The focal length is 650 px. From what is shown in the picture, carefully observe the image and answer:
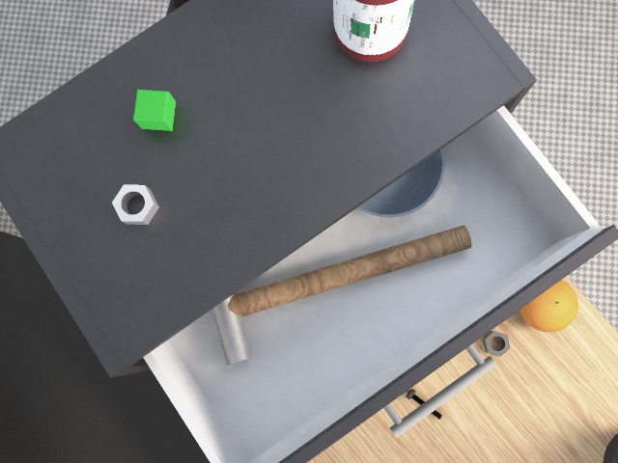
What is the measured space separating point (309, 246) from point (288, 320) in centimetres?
8.1

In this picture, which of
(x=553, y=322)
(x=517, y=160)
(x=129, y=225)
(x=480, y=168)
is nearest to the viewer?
(x=129, y=225)

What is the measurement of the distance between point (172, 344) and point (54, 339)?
0.48 meters

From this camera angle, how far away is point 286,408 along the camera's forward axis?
2.195 ft

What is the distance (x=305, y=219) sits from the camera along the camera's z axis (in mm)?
572

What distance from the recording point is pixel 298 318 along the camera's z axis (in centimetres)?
68.3

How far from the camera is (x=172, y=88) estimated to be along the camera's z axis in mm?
597

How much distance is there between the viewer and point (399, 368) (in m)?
0.58

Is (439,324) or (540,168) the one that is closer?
(540,168)

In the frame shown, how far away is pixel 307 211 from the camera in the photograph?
573 mm

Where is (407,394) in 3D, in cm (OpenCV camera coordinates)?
(13.9, 22.9, 91.6)

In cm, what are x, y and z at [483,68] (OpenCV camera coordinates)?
(15.6, -14.6, 58.5)

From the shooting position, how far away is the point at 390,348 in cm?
67.3

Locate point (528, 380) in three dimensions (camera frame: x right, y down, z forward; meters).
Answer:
(0.311, 0.211, 0.925)

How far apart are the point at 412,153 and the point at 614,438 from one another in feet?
1.90

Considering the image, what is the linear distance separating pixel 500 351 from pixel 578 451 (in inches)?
6.84

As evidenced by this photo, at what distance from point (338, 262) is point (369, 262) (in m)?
0.03

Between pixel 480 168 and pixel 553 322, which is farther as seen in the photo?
pixel 553 322

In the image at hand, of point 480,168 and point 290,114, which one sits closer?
point 290,114

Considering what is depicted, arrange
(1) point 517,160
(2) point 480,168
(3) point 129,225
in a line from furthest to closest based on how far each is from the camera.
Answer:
1. (2) point 480,168
2. (1) point 517,160
3. (3) point 129,225

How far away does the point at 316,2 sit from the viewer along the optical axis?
0.60 m

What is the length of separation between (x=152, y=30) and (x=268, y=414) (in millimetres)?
393

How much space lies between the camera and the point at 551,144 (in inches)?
71.42
